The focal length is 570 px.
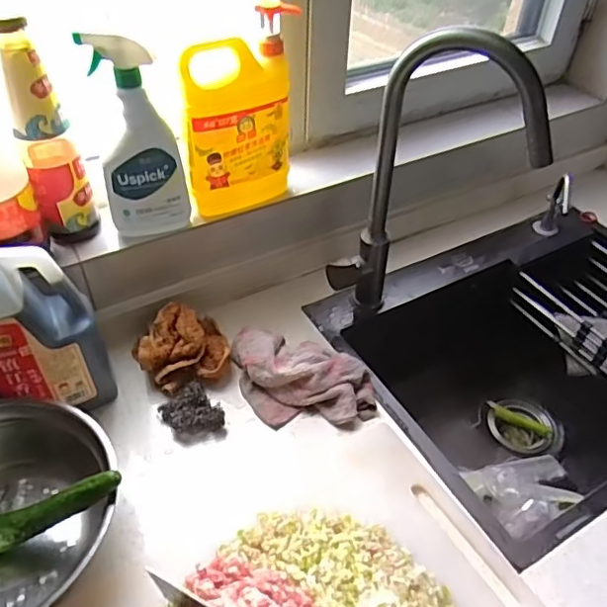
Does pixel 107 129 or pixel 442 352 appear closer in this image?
pixel 107 129

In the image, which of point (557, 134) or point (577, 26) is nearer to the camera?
point (577, 26)

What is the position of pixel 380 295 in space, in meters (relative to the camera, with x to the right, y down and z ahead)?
(0.123, -0.013, 0.910)

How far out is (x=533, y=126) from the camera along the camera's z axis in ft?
2.024

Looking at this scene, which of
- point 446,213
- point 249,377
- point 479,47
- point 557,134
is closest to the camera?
point 479,47

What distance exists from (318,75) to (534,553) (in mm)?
732

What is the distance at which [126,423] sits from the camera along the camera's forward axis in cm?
72.9

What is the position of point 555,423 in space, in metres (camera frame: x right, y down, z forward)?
(0.466, 0.222, 1.049)

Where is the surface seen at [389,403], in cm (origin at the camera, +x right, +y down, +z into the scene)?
(11.8, 13.8, 78.0)

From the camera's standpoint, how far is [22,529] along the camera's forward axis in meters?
0.572

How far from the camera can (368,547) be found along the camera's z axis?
1.945 feet

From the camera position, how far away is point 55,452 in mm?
628

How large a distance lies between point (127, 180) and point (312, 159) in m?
0.364

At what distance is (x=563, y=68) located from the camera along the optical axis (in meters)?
1.218

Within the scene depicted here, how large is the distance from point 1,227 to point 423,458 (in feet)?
1.888

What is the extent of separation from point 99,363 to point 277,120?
15.74 inches

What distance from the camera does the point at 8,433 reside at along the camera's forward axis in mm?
599

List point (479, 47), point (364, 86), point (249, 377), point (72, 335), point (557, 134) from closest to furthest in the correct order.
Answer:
point (479, 47) → point (72, 335) → point (249, 377) → point (364, 86) → point (557, 134)

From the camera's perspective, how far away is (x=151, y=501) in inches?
26.40

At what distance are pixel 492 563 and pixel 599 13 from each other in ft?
3.567

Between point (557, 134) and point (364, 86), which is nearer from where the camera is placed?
point (364, 86)

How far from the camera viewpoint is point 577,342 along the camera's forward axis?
0.982 metres

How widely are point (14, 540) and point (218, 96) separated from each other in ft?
1.807
